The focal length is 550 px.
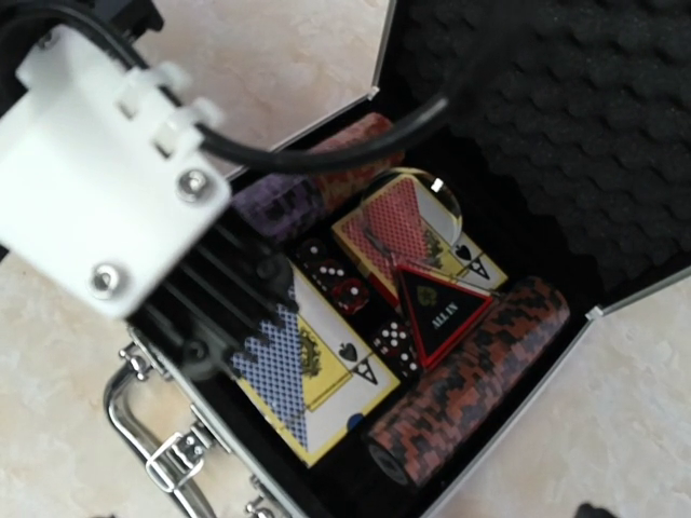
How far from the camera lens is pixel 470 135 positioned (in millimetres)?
326

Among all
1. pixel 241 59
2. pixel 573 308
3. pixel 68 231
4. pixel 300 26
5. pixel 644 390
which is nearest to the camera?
pixel 68 231

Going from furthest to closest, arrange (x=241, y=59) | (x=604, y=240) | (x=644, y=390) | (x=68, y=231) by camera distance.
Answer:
(x=241, y=59) → (x=644, y=390) → (x=604, y=240) → (x=68, y=231)

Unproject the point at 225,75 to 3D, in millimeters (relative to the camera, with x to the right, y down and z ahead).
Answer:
(-81, -131, 376)

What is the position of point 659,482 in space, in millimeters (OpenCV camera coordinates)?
(207, 145, 313)

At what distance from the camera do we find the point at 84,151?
10.8 centimetres

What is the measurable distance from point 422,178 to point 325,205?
0.217 ft

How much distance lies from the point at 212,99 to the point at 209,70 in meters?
0.03

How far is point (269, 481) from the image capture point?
9.33 inches

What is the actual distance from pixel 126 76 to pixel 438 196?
240 mm

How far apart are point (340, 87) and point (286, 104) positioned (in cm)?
4.5

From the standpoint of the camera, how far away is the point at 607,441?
31.8 centimetres

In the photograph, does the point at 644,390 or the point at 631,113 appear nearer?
the point at 631,113

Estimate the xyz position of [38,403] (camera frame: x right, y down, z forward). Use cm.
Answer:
(-15.6, 7.4, 25.8)

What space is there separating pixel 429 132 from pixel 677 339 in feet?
1.20

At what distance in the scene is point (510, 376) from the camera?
0.908ft

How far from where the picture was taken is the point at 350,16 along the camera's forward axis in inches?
16.97

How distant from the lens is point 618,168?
0.25 m

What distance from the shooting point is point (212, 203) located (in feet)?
0.35

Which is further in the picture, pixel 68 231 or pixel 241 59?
pixel 241 59

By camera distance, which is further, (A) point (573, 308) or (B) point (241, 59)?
(B) point (241, 59)

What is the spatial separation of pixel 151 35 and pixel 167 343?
1.121 ft

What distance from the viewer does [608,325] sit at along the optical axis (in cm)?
35.6
